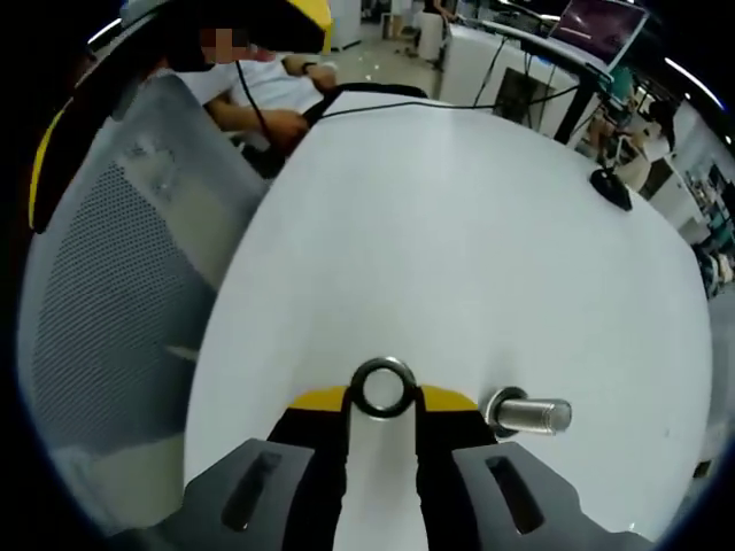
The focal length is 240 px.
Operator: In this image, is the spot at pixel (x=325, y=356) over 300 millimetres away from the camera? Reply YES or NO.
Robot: NO.
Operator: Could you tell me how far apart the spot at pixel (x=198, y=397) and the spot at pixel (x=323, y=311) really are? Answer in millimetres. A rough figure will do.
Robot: 123
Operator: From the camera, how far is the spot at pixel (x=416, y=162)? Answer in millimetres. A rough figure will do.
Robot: 225
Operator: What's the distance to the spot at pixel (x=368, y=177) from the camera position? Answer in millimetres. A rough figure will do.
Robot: 215
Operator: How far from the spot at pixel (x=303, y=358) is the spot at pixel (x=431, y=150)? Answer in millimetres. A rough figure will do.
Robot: 238
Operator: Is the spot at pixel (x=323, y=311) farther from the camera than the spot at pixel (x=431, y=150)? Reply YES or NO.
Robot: NO.
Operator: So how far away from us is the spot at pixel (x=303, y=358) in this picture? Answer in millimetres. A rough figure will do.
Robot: 149
